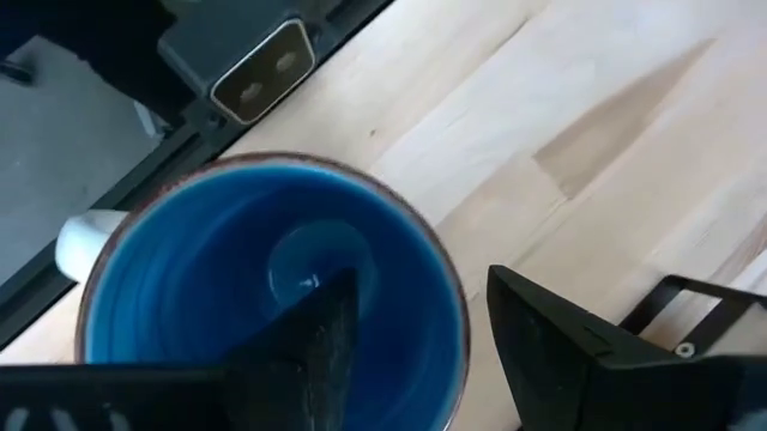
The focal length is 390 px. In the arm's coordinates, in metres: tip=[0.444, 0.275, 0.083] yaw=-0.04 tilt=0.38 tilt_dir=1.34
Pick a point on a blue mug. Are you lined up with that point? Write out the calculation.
Blue mug: at (195, 265)
Going straight down, the gripper lands at: (428, 283)
Error right in the image: about -0.069 m
Error up in the image: about 0.003 m
Image right, in the arm's axes = (cos(yaw), sin(yaw)) = (cos(-0.04), sin(-0.04)) = (0.999, -0.040)
Image up, in the arm's axes = (-sin(yaw), cos(yaw)) = (0.040, 0.999)
Move = error right * image right + error up * image up = -0.069 * (0.999, -0.040) + 0.003 * (0.040, 0.999) = (-0.069, 0.006) m
New position = tip + move = (0.444, 0.275) + (-0.069, 0.006) = (0.375, 0.281) m
Length of the move = sqrt((-0.069)^2 + 0.006^2) = 0.069 m
Lined up (within 0.02 m)? 0.069 >= 0.02, so no
